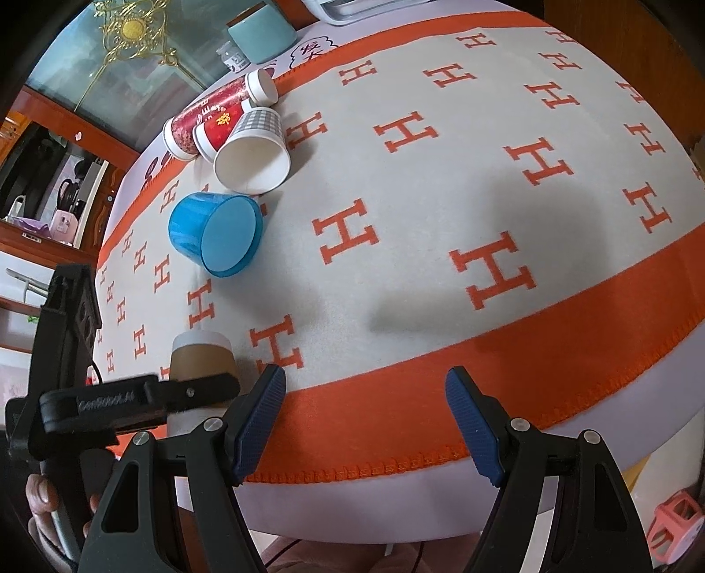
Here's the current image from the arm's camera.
Q: Please report the distance between the lens and the point at (x=373, y=230). (in centimeters) Answer in JSON.
A: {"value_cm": 20.4}
Q: So how far is the white paper cup at (x=253, y=156) from the blue plastic cup at (x=215, y=235), in centimeters? Answer in JSON.
A: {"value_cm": 9.3}
Q: Distance from camera: which is greater, the point at (x=288, y=314) or the point at (x=208, y=281)? Answer in JSON.
A: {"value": "point at (x=208, y=281)"}
Q: How far away from the viewer does the blue plastic cup at (x=215, y=235) sit, in centimeters? Answer in JSON.
A: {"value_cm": 19.8}
Q: Estimate the distance from the camera to the point at (x=432, y=521). (in centimeters) Answer in JSON.
A: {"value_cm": 14.7}
